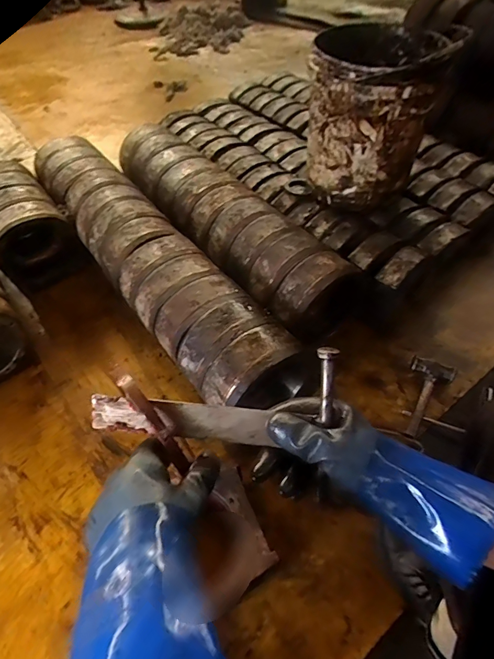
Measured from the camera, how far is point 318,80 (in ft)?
2.833

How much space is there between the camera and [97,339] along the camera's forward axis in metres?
1.102

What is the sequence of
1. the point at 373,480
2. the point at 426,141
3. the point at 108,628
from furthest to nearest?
the point at 426,141, the point at 373,480, the point at 108,628

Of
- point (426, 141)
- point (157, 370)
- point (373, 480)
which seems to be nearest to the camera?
point (373, 480)

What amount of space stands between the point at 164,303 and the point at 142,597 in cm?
65.9

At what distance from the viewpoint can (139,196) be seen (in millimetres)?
1097

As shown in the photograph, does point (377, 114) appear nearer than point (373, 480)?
No

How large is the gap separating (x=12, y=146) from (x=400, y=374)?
5.646 feet

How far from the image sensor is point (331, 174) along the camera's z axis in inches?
39.94

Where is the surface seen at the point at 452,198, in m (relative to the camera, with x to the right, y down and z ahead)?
(0.551, -0.352, 1.092)

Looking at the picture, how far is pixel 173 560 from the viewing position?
0.296m

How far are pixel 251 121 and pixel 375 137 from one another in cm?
66.8

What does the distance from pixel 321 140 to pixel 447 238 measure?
0.389m

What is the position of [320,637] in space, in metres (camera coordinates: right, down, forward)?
(0.123, 0.515, 0.682)

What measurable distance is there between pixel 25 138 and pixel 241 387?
162.0 cm

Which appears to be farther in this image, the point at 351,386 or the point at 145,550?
the point at 351,386

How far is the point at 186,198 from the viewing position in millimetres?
1092

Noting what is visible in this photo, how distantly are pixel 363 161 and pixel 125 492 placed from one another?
34.72 inches

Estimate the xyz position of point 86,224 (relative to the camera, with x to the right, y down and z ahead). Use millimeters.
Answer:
(-431, -281, 1090)

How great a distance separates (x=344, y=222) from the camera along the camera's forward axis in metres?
1.062

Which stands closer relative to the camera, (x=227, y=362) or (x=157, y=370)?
(x=227, y=362)

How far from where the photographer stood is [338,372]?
0.965 metres

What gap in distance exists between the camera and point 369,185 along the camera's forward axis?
1.001 metres
